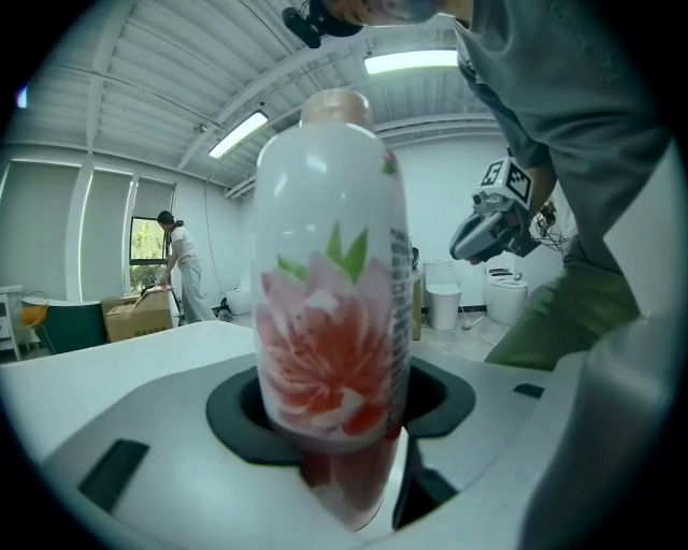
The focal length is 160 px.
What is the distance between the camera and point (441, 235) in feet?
6.3 feet.
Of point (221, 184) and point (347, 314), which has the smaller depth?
Point (347, 314).
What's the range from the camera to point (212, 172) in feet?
7.9 feet.
